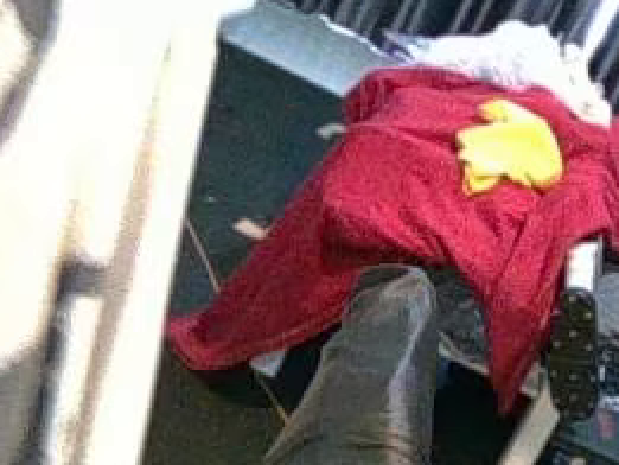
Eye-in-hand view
Estimate the distance from the camera to the spot at pixel (489, 259). Answer in metres.
=> 1.34
Looking at this photo, what's the depth of the spot at pixel (300, 459) in metres?
=> 0.08
the depth at the spot at pixel (463, 207) in metres?
=> 1.39
